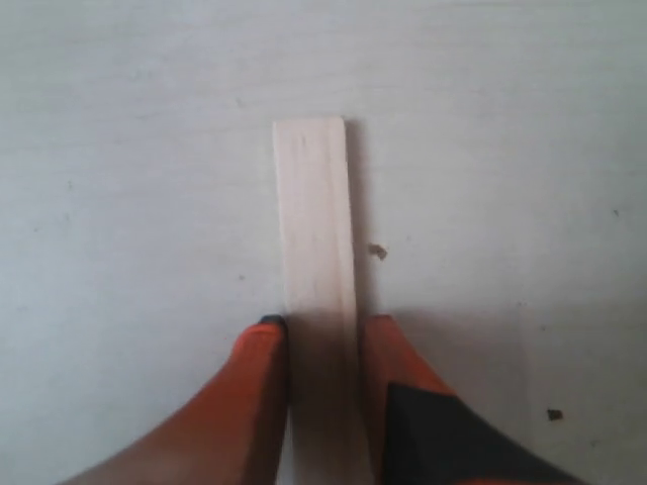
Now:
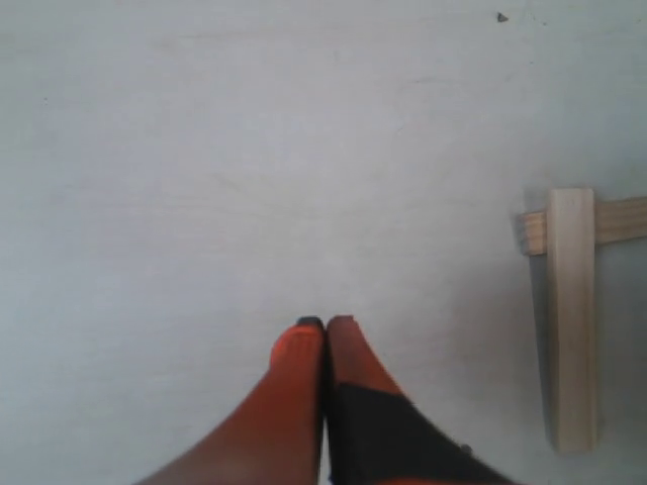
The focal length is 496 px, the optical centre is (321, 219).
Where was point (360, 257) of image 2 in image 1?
out of view
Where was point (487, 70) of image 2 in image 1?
out of view
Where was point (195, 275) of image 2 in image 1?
out of view
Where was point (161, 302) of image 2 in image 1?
out of view
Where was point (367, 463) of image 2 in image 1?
on the gripper
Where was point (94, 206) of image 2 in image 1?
out of view
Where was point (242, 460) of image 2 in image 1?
on the gripper
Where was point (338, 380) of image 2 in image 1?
on the gripper
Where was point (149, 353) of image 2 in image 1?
out of view
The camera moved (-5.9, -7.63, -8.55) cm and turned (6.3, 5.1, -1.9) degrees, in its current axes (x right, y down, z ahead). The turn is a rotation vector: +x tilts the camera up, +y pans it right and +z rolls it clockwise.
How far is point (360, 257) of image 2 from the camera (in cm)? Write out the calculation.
Same point in image 1: out of view, so can't triangulate
Estimated depth ≈ 21.1 cm
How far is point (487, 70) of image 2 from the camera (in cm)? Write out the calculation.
Same point in image 1: out of view, so can't triangulate
Estimated depth ≈ 22.7 cm
